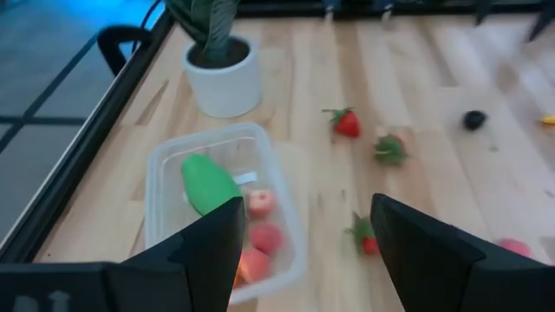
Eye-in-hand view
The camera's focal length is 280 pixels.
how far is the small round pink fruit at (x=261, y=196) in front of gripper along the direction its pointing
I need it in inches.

about 5.9 inches

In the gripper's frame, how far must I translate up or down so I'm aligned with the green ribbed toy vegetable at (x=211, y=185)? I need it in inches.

down 2.2 inches

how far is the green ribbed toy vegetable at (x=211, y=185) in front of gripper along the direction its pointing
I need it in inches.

about 5.5 inches

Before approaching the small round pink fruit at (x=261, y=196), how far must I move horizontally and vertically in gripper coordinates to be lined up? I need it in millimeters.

left 29 millimeters, down 72 millimeters

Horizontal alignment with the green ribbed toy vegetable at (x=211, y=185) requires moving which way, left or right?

left

